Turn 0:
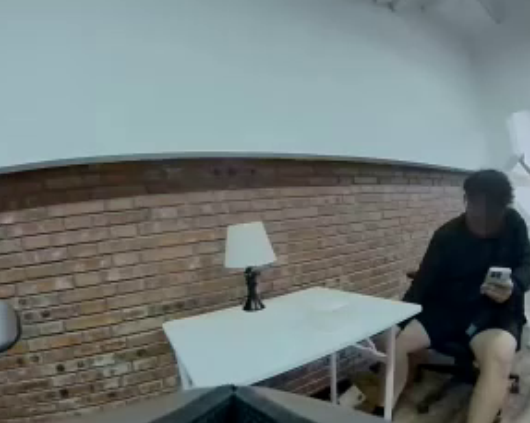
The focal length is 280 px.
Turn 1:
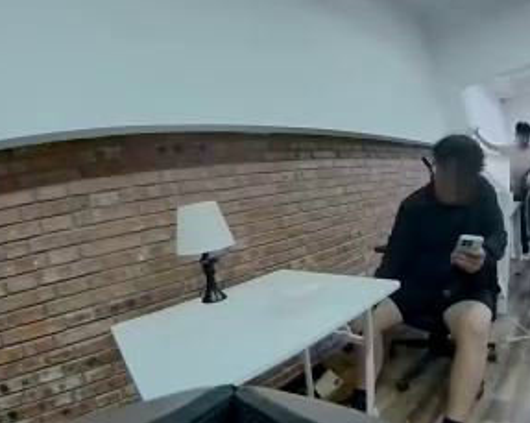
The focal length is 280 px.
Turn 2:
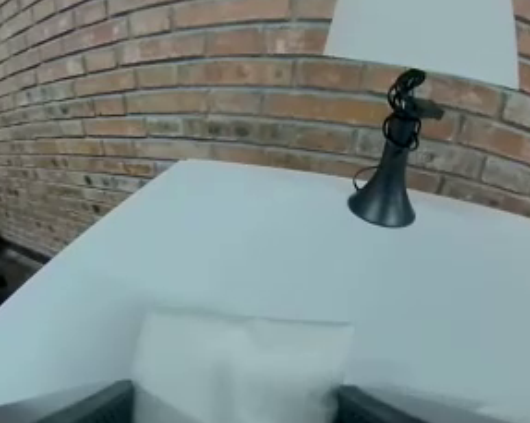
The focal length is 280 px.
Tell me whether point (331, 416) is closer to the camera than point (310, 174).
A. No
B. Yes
B. Yes
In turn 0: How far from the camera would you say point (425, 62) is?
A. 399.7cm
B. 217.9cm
B. 217.9cm
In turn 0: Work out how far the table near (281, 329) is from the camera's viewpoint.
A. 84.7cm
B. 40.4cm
A. 84.7cm
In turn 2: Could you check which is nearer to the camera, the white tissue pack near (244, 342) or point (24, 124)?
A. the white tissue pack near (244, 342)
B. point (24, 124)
A. the white tissue pack near (244, 342)
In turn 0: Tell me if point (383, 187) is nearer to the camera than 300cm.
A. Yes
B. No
A. Yes
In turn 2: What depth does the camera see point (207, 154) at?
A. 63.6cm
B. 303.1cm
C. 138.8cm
A. 63.6cm
